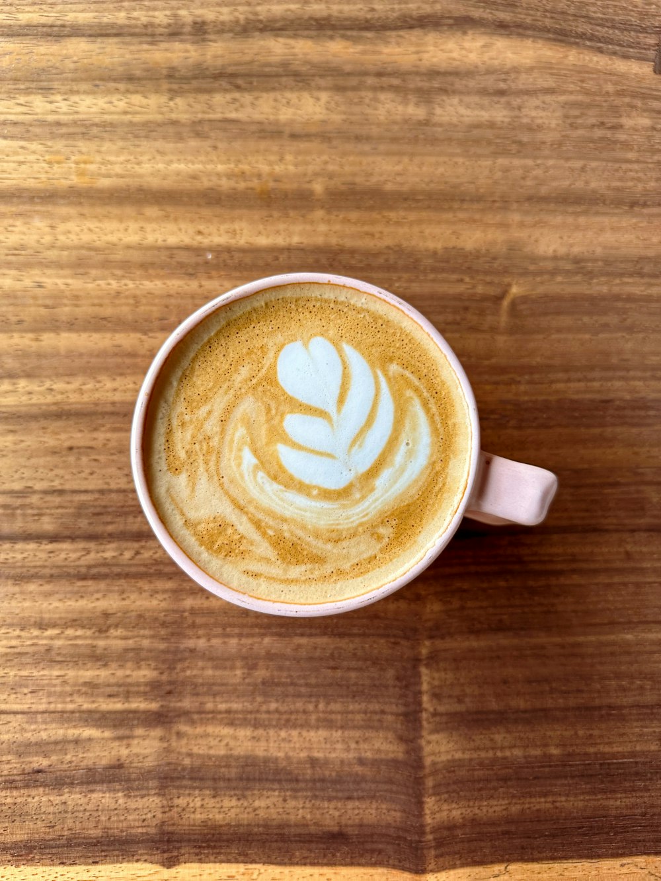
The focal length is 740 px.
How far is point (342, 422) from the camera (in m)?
0.206
